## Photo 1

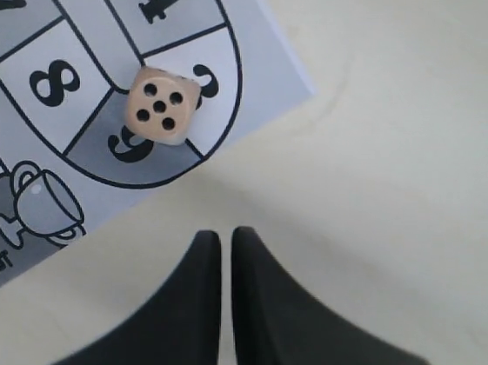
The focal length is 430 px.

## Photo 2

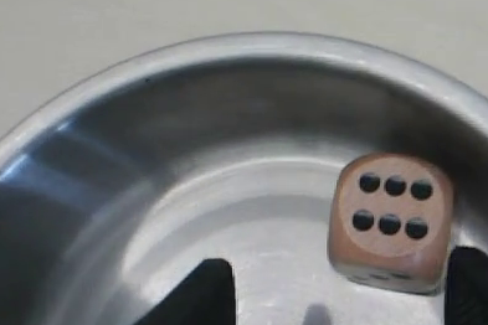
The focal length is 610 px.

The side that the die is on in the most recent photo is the right.
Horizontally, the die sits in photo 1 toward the left.
